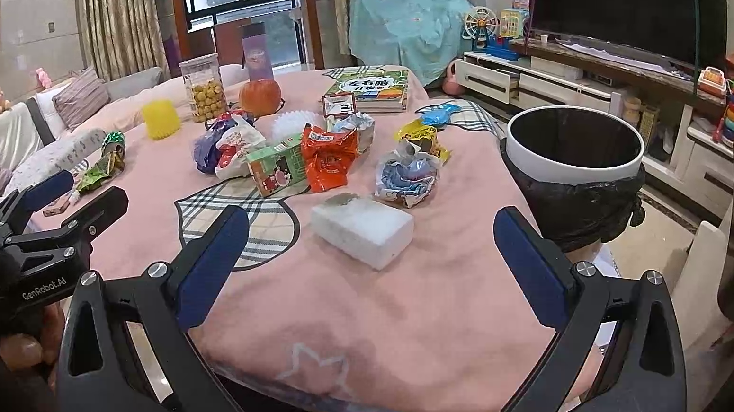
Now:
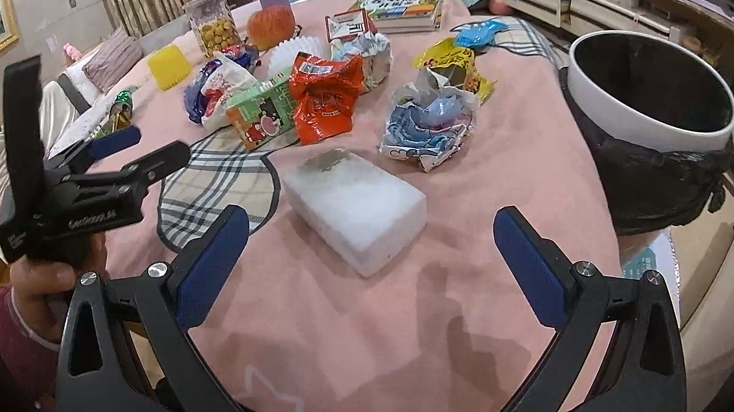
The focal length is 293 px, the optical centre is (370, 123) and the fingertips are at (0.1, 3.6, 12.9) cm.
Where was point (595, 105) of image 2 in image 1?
[524, 161]
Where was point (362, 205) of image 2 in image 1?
[371, 226]
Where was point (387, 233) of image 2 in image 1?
[393, 238]
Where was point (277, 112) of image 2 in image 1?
[288, 168]
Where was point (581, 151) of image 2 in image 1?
[515, 193]
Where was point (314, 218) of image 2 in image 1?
[336, 236]
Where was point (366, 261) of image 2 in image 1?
[378, 260]
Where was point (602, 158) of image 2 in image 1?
[531, 196]
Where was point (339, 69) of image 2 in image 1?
[340, 138]
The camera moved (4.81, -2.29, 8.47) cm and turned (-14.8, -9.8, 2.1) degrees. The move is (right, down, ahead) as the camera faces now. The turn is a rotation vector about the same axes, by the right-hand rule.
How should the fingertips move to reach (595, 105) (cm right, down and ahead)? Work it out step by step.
Same point in image 1: (524, 161)
Lens distortion: too large to triangulate
Estimated depth ≈ 17.7 cm
Right of the camera ≈ 17.5 cm
Down from the camera ≈ -1.4 cm
From the fingertips = (right, down, depth) − fingertips = (17.5, -1.4, 17.7) − (0.1, 3.6, 12.9) = (17.4, -5.0, 4.8) cm
Between the fingers? no
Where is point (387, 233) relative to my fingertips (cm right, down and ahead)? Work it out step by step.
Same point in image 1: (393, 238)
Lens distortion: small
Corrected for the turn = (393, 238) rotated by (14.8, 9.8, -2.1) degrees = (444, 157)
Parallax in y = 157 − 233 = -76 px
Pixels from centre = 157 − 123 = 34 px
Depth = (focal length × move down − pixels from centre × move ahead) ÷ parallax = (293 × (-2.29) − 34 × 8.47) ÷ (-76) = (-670.97 − 287.98) ÷ (-76) = -958.95 ÷ (-76) = 12.6 cm
Right of the camera ≈ 0.8 cm
Down from the camera ≈ 5.0 cm
From the fingertips = (right, down, depth) − fingertips = (0.8, 5.0, 12.6) − (0.1, 3.6, 12.9) = (0.7, 1.4, -0.3) cm
Between the fingers? maybe
